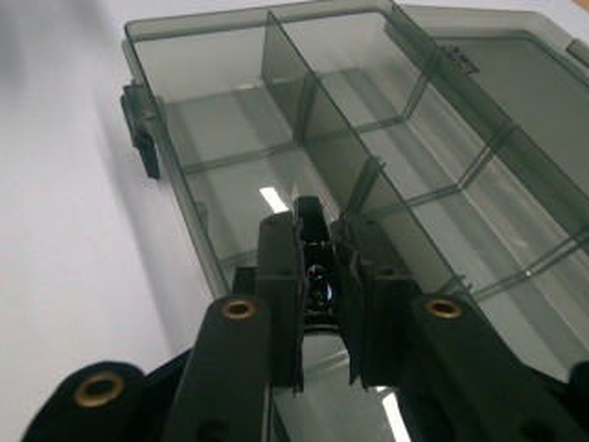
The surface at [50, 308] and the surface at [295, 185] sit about 0.11m from each other.
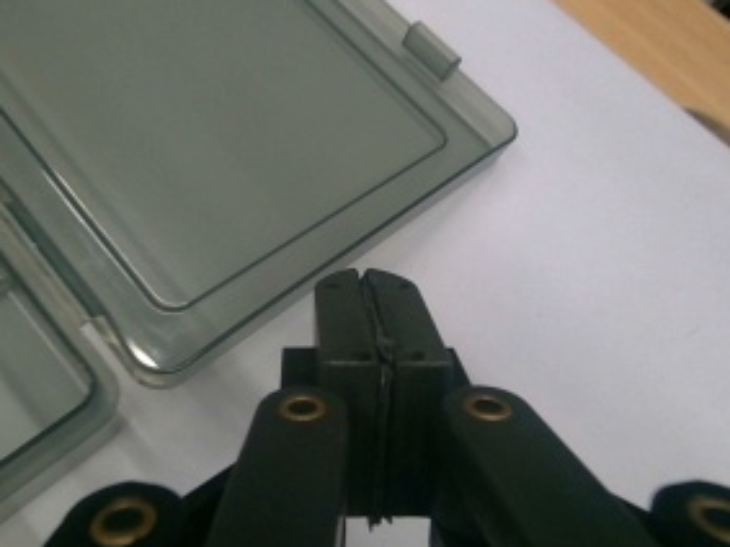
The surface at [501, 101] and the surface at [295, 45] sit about 0.07m from each other.
